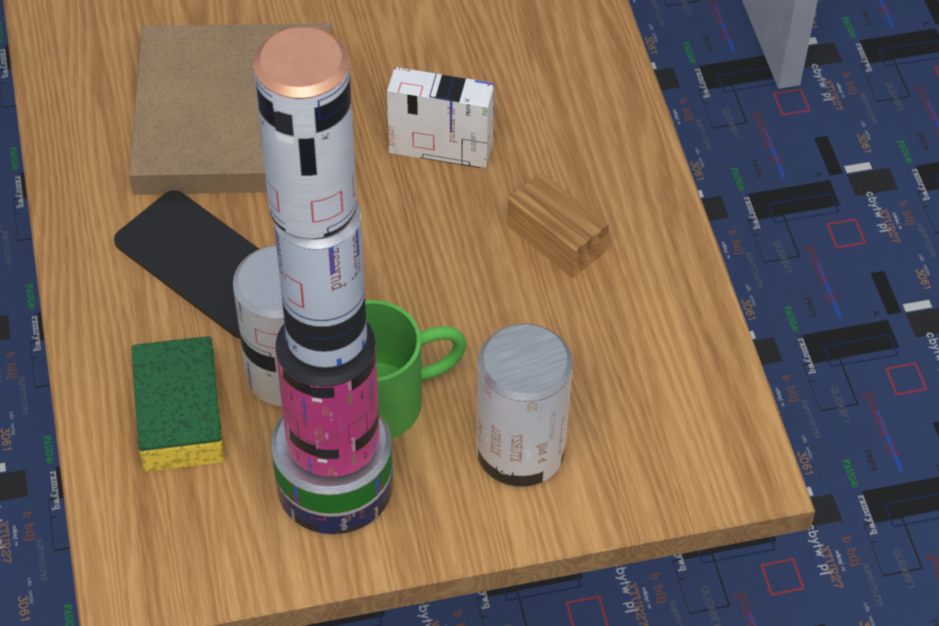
For this image, determine the depth of the box at pixel (440,117). Measure in feet. Format: JSON
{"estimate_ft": 5.4}
Is pixel (710,187) nearer the camera than pixel (339,253) is? Format: JSON
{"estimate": false}
Give me the range from the camera to the can at pixel (523,404). Measure in feet. Format: JSON
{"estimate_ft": 4.7}
